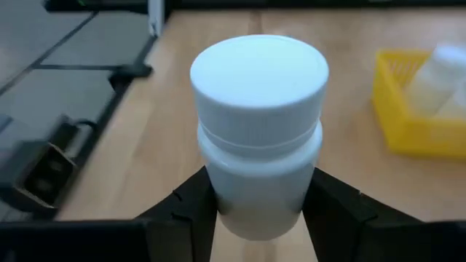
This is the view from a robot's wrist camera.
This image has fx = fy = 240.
### Check the length of the white pill bottle at 259,73.
Best guess, 0.076 m.

### Ignore everything else; how wide is the white pill bottle at 259,73?
About 0.036 m.

### The bright yellow shallow plastic basket or the white pill bottle at 259,73, which one's closer?
The white pill bottle sits closer.

